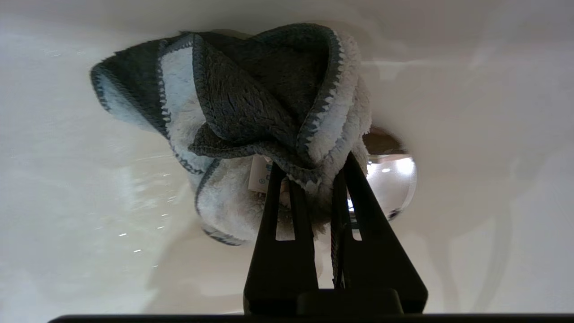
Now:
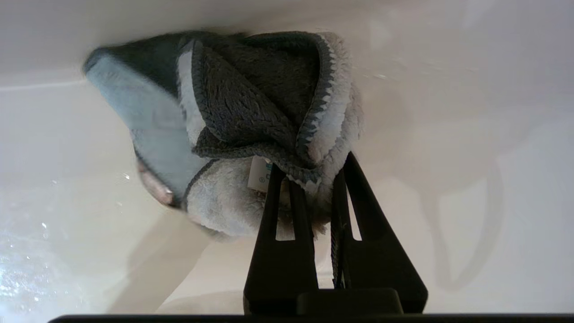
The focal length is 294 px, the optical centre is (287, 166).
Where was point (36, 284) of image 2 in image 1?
[132, 280]
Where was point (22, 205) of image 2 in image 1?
[138, 186]
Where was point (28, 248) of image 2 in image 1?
[133, 237]
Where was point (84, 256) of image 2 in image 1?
[195, 259]
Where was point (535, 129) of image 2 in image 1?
out of view
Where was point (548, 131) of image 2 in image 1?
out of view
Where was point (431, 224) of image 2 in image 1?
out of view
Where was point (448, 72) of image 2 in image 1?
out of view
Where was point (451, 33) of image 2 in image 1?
out of view
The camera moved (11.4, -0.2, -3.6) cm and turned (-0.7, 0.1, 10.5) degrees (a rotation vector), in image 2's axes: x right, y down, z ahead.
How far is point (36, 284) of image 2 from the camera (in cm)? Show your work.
Match in image 1: (132, 280)
Lens distortion: small
With the camera's turn undone = (132, 280) rotated by (0.7, -0.1, -10.5) degrees = (155, 302)
Shift in x = 155 - 36 = 119 px
Pixels from centre = 155 - 287 = -132 px
Depth = (focal length · move right - pixels from centre · move ahead) / shift = (294 · 11.4 - (-132) · (-3.6)) / 119 = (3351.6 - 475.2) / 119 = 2876.4 / 119 = 24.2 cm
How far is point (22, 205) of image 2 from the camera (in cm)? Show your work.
Match in image 1: (138, 186)
Lens distortion: small
With the camera's turn undone = (138, 186) rotated by (0.7, -0.1, -10.5) degrees = (143, 209)
Shift in x = 143 - 22 = 121 px
Pixels from centre = 143 - 287 = -144 px
Depth = (focal length · move right - pixels from centre · move ahead) / shift = (294 · 11.4 - (-144) · (-3.6)) / 121 = (3351.6 - 518.4) / 121 = 2833.2 / 121 = 23.4 cm
